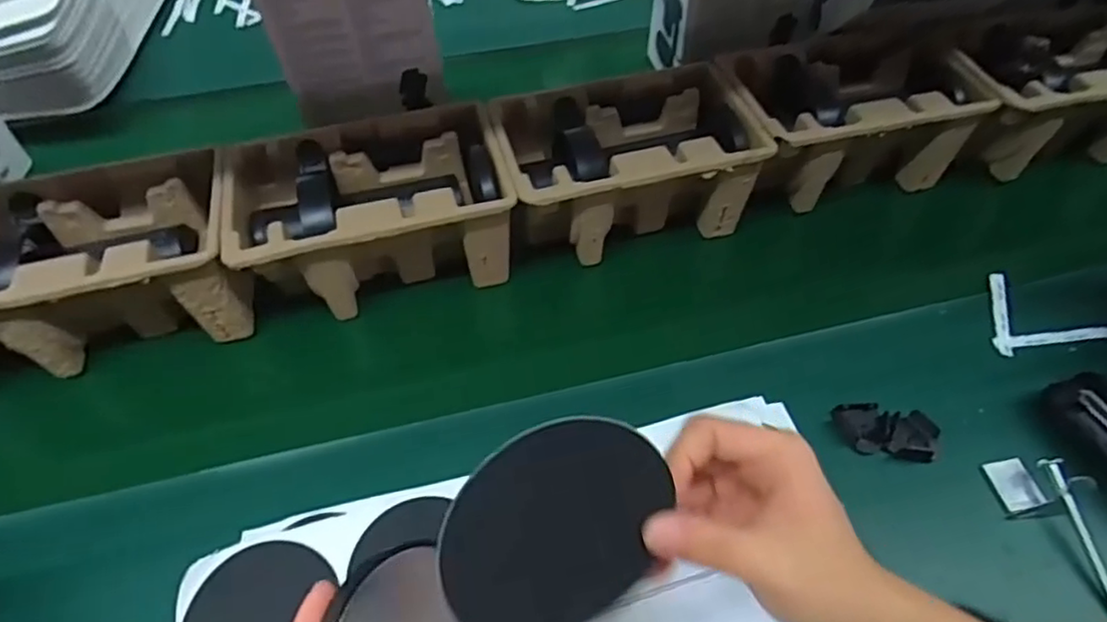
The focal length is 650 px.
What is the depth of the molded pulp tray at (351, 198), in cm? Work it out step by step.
Endpoints: (220, 248), (515, 190)
Real size ≈ 26.3 cm
Apparent size = sqrt((515 - 220)^2 + (248 - 190)^2) = 301 px
Depth = focal length * real size / apparent size = 650 * 26.3 / 301 = 56.8 cm
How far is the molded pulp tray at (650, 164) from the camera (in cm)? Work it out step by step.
Endpoints: (515, 190), (774, 142)
Real size ≈ 24.6 cm
Apparent size = sqrt((774 - 515)^2 + (190 - 142)^2) = 263 px
Depth = focal length * real size / apparent size = 650 * 24.6 / 263 = 60.8 cm
